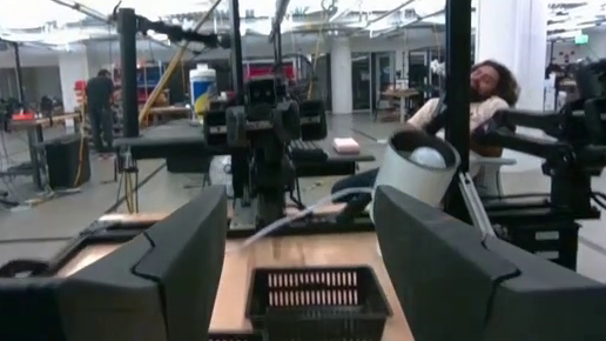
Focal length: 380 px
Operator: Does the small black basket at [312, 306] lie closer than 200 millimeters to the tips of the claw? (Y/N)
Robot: N
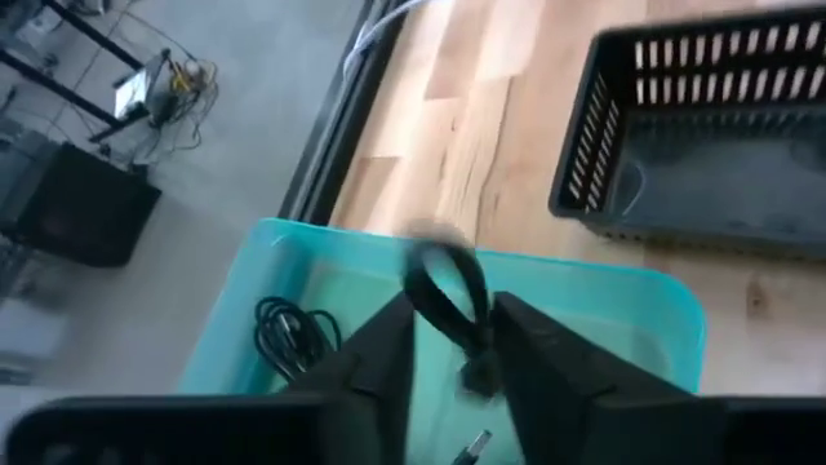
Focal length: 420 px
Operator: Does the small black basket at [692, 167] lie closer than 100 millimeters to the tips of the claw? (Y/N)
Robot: N
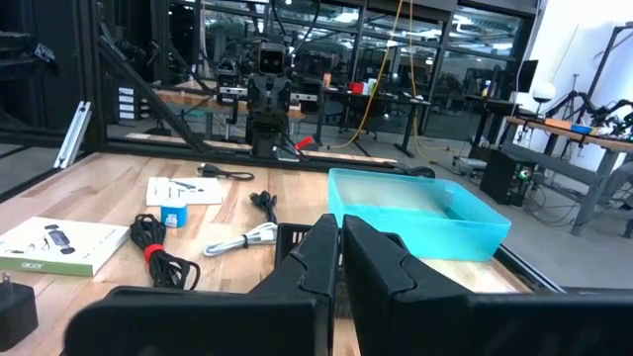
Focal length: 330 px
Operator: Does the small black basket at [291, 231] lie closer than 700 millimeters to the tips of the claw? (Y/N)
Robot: Y
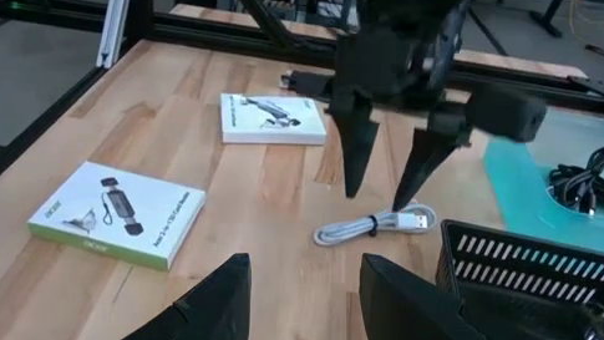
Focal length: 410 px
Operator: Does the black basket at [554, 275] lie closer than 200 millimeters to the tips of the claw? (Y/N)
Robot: N
